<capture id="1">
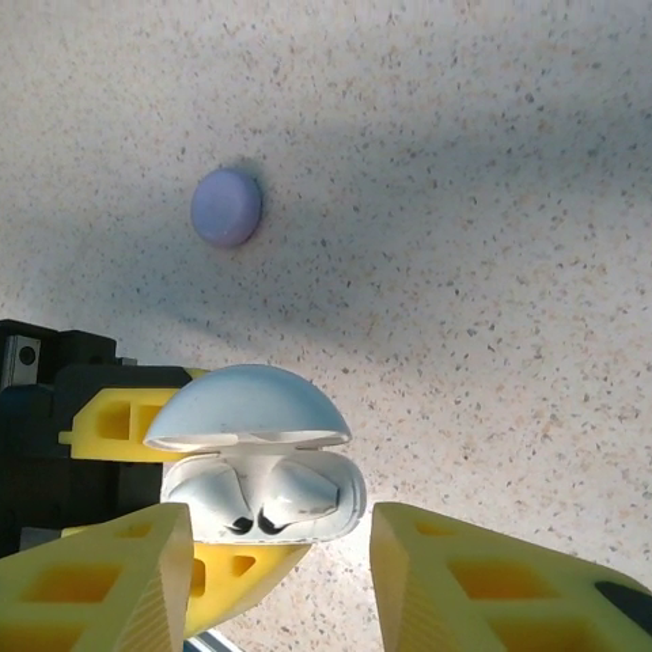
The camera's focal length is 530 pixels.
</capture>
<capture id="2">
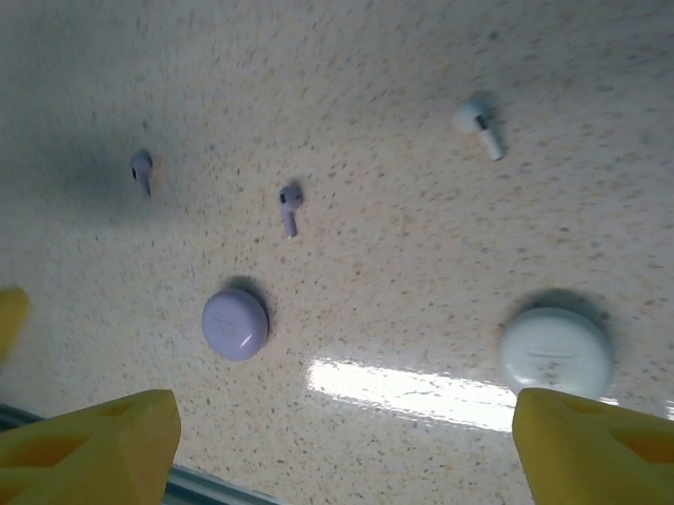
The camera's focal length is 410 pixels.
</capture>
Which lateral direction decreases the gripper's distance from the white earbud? Right
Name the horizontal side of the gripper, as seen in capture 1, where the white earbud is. Left
